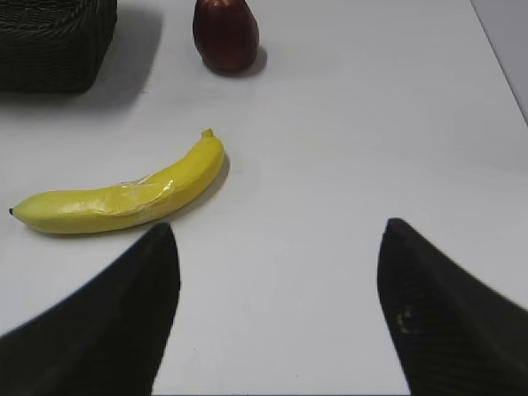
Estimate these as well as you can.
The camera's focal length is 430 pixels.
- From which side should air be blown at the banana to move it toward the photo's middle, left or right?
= left
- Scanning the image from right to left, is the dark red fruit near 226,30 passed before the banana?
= yes
